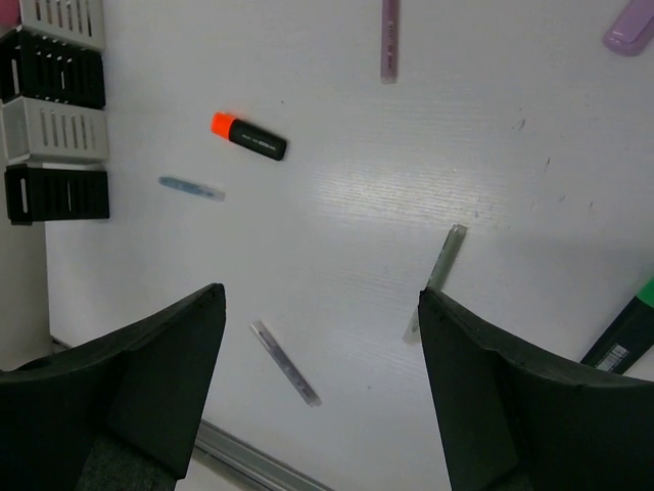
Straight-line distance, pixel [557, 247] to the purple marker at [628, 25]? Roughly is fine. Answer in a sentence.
As the crow flies, pixel [557, 247] to the purple marker at [628, 25] is 16 centimeters.
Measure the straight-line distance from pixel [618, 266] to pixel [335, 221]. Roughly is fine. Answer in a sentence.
The Euclidean distance from pixel [618, 266] to pixel [335, 221] measures 24 centimeters.
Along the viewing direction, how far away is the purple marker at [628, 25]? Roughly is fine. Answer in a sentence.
The distance between the lens and the purple marker at [628, 25] is 27 centimeters.
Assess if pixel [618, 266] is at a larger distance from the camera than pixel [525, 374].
yes
